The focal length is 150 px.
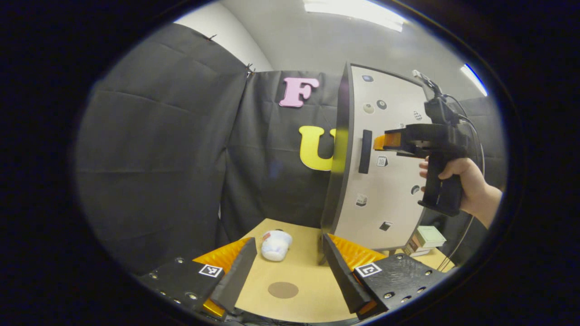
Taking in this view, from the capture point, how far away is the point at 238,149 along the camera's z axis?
118.3 cm

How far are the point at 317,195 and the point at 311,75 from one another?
49.88 inches

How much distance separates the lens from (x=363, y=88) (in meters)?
0.462

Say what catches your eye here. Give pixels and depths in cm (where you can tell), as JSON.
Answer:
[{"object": "pale wooden table", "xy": [312, 294]}, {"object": "beige door", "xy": [385, 181], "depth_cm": 47.0}, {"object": "small white bottle", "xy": [275, 245], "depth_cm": 62.0}, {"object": "dark upright handle", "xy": [365, 151], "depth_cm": 44.1}, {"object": "round brown coaster", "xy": [283, 289]}]

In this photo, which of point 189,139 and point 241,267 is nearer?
point 241,267

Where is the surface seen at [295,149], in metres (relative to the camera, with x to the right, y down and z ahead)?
(0.050, -0.146, 1.125)

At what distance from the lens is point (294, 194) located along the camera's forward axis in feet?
3.694

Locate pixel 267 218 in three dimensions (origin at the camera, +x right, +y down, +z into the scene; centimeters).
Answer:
(-18.9, 52.9, 117.4)

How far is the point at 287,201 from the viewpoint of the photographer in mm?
1141

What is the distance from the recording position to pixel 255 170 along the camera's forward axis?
1.173 m

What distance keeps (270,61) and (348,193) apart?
342.4cm

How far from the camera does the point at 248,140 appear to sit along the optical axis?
45.97 inches

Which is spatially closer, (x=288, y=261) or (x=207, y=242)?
(x=288, y=261)

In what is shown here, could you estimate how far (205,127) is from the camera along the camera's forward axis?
2.931 ft

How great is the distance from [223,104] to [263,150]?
57.1cm

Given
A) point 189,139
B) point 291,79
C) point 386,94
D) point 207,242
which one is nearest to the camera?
point 386,94

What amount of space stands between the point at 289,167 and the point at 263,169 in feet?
0.719

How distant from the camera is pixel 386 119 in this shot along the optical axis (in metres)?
0.453
